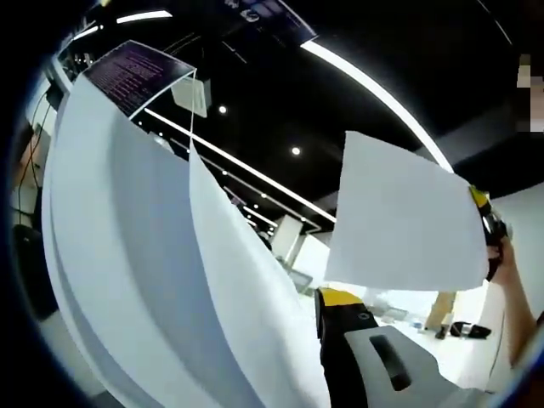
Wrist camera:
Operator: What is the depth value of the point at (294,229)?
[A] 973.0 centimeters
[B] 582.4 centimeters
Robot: [B]
